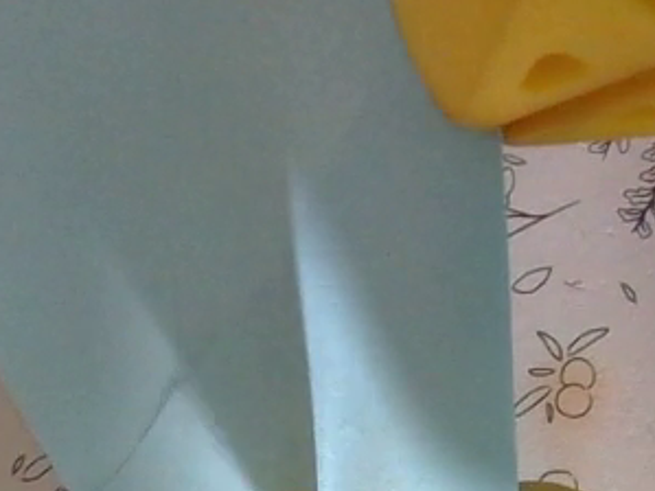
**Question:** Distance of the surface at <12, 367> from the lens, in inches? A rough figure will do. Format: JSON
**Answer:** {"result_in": 5}

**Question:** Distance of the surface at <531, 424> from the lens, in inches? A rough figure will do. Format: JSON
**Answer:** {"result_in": 5}

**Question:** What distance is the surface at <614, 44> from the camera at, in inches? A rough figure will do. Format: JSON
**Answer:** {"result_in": 2}

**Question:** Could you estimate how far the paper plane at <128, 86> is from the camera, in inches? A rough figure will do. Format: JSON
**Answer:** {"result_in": 6}

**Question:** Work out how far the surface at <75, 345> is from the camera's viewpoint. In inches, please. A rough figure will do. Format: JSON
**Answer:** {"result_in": 5}

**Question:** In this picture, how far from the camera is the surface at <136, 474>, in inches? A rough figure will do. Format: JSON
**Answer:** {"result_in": 5}

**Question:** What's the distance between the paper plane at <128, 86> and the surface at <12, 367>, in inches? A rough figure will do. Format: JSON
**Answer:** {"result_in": 2}

